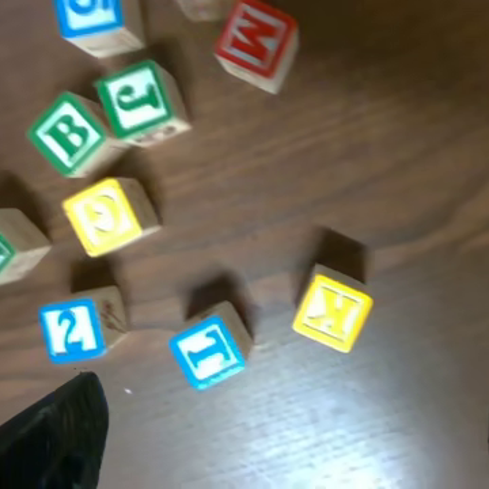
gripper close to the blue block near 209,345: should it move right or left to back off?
right
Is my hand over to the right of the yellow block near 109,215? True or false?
true
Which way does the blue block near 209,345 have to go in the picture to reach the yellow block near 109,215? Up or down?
up
